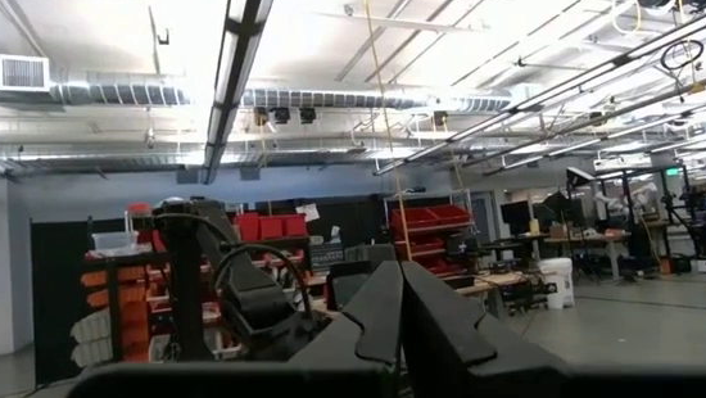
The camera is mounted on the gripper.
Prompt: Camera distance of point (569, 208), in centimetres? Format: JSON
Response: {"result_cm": 559.4}

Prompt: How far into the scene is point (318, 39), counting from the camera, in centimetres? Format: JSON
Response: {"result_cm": 380.0}

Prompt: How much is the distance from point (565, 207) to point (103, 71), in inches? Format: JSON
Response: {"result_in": 220.4}

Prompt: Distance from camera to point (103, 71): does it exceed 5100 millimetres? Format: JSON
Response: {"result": false}

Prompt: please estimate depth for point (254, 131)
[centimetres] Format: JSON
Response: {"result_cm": 504.6}

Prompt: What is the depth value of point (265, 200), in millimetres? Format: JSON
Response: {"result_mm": 5228}

